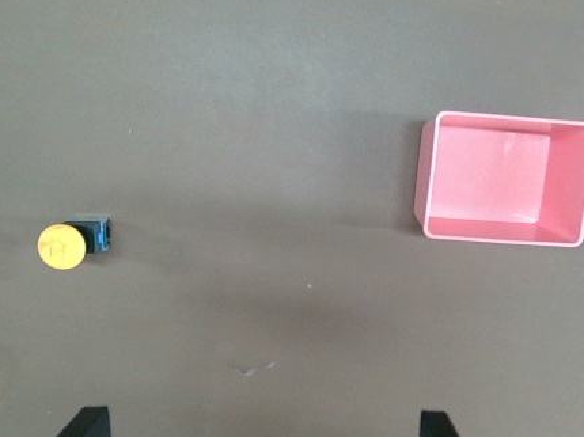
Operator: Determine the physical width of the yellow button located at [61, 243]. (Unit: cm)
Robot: 3.8 cm, roughly.
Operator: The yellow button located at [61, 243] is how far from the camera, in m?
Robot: 0.436 m, roughly.
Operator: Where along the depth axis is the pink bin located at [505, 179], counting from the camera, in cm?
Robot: 51.9 cm or so.
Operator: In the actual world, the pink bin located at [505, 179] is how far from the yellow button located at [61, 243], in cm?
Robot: Estimated: 41.4 cm.
